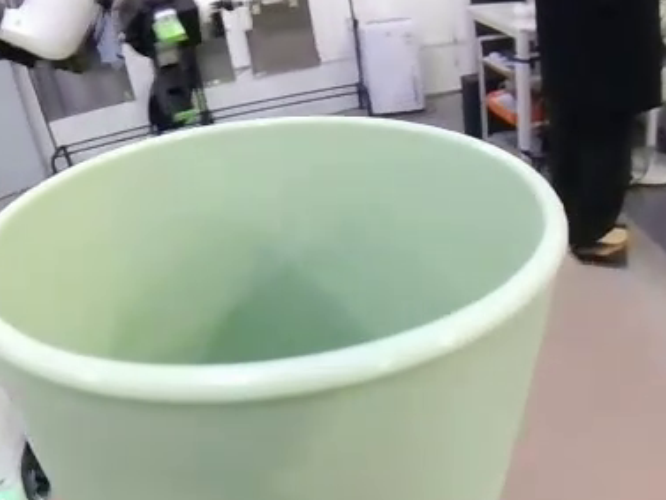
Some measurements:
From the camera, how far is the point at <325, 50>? Roughly 386.6 cm from the viewpoint.
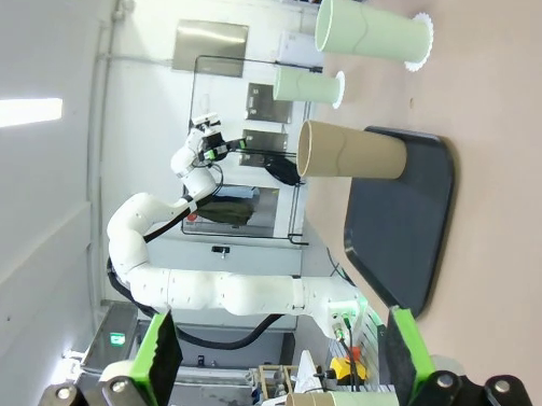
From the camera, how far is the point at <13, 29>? Roughly 206.5 cm from the viewpoint.
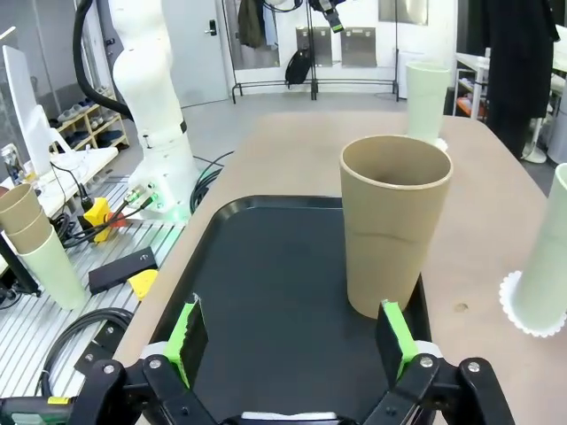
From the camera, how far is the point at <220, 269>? Roughly 37.2 cm from the viewpoint.
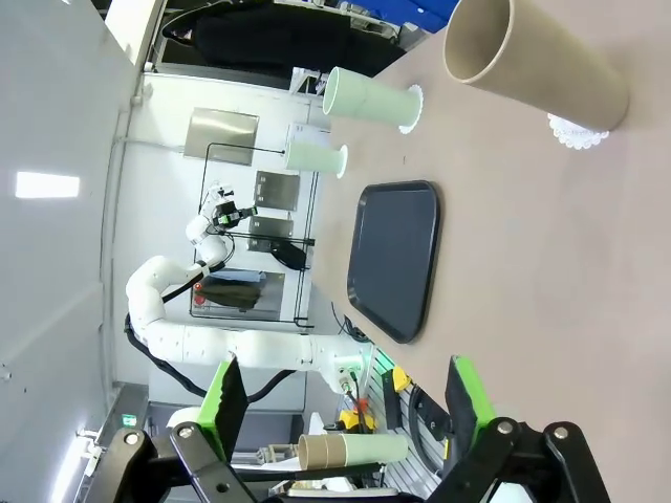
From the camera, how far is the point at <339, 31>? Roughly 210.0 cm from the viewpoint.
